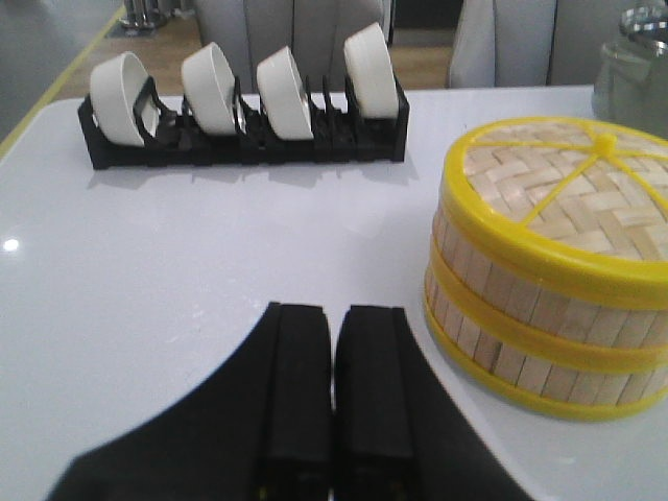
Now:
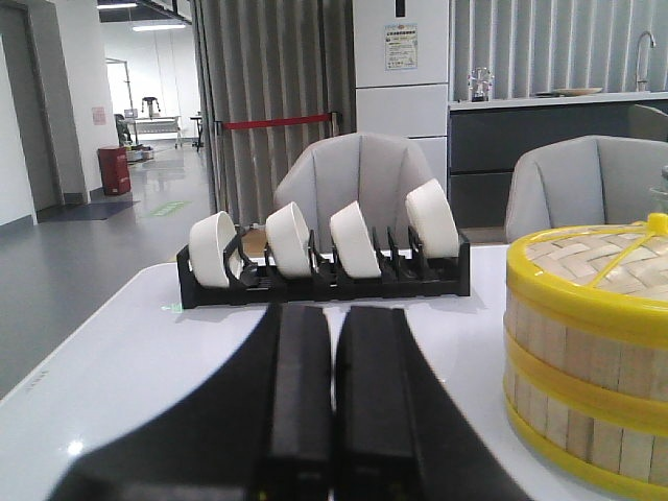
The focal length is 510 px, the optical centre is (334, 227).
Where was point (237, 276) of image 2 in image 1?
[153, 132]
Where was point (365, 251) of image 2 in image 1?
[297, 111]
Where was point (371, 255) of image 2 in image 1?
[302, 115]
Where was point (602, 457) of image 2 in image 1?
[504, 371]
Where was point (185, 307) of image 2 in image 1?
[96, 168]
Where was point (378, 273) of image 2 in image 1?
[310, 136]
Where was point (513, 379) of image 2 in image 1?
[433, 285]
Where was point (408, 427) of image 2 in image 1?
on the gripper
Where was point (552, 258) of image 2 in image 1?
[490, 179]
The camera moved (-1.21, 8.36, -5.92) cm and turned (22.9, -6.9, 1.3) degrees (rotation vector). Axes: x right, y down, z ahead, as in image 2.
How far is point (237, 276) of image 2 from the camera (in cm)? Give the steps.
In image 1: (153, 132)
Lens distortion: small
With the camera's turn undone = (153, 132) rotated by (-22.9, 6.9, -1.3) degrees = (219, 342)
Shift in y = 342 − 276 = 66 px
Pixels from centre = 342 − 227 = 115 px
Depth = (focal length × move down − pixels from centre × move ahead) / shift = (510 × 8.36 − 115 × (-5.92)) / 66 = (4263.6 − (-680.8)) / 66 = 4944.4 / 66 = 74.9 cm
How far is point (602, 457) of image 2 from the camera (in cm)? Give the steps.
In image 1: (504, 371)
Lens distortion: small
With the camera's turn undone = (504, 371) rotated by (-22.9, 6.9, -1.3) degrees = (635, 647)
Shift in y = 647 − 457 = 190 px
Pixels from centre = 647 − 227 = 420 px
Depth = (focal length × move down − pixels from centre × move ahead) / shift = (510 × 8.36 − 420 × (-5.92)) / 190 = (4263.6 − (-2486.4)) / 190 = 6750 / 190 = 35.5 cm
